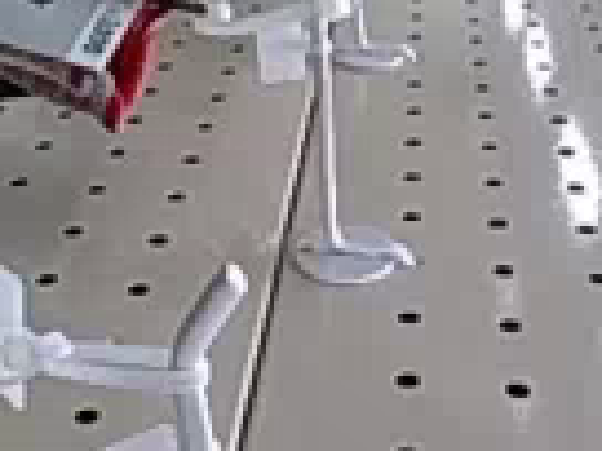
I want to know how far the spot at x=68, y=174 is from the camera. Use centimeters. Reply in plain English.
The depth of the spot at x=68, y=174 is 35.0 centimeters.
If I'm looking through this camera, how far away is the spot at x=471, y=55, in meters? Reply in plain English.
The spot at x=471, y=55 appears at a camera distance of 0.466 meters.
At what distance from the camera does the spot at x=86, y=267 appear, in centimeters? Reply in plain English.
The spot at x=86, y=267 has a depth from the camera of 29.9 centimeters.
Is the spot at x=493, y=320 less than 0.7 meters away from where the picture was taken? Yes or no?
yes
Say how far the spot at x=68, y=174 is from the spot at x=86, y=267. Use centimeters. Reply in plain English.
The straight-line distance between the spot at x=68, y=174 and the spot at x=86, y=267 is 6.2 centimeters.
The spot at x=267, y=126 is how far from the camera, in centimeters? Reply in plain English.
The camera is separated from the spot at x=267, y=126 by 39.2 centimeters.
